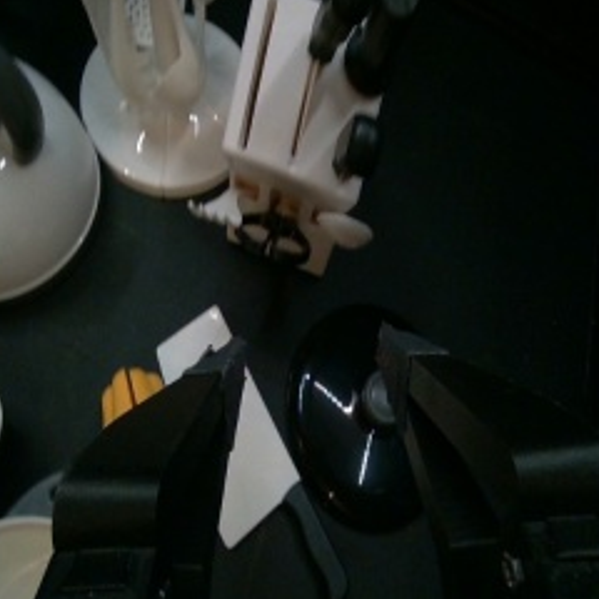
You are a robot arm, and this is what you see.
- distance camera the black round dish seen at (360, 440)
Answer in metres.
- 0.244 metres
- distance camera the white bowl seen at (23, 198)
Answer in metres.
- 0.213 metres
- distance camera the white knife block seen at (293, 123)
Answer in metres.
- 0.184 metres
